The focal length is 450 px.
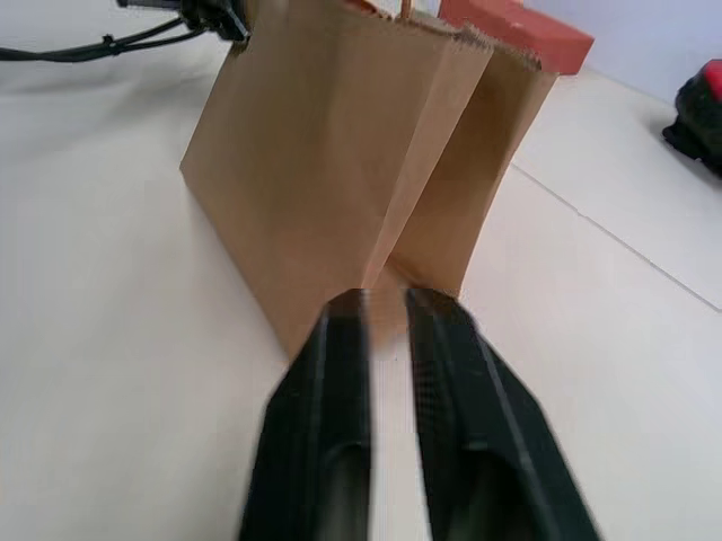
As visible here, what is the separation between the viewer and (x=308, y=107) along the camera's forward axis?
15.4 cm

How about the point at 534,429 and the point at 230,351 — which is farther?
the point at 230,351

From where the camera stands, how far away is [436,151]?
0.12m

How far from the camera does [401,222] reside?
12.6cm

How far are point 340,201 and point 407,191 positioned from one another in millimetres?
24

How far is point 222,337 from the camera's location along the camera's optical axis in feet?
0.60

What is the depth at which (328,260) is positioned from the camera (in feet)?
0.46

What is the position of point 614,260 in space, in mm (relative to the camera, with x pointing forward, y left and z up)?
(287, -168, 5)

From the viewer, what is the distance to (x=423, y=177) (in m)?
0.12

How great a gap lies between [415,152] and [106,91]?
274 mm

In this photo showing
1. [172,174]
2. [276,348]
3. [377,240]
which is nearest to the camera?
[377,240]

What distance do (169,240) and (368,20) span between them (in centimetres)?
14.3

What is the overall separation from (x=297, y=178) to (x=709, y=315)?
0.26m

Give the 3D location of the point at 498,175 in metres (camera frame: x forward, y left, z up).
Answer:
(0.142, -0.046, 0.030)

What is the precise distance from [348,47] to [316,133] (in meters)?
0.03

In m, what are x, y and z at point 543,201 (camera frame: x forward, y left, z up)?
(0.324, -0.138, 0.050)

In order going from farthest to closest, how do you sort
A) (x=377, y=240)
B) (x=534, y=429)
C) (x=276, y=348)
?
(x=276, y=348)
(x=377, y=240)
(x=534, y=429)

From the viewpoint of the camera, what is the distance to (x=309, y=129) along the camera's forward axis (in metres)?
0.15

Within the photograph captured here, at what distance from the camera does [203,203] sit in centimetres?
23.4

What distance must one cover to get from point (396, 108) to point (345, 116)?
22 mm

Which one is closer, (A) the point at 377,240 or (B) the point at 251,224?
(A) the point at 377,240

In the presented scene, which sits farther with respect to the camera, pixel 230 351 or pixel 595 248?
pixel 595 248

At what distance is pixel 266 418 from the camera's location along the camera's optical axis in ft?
0.22
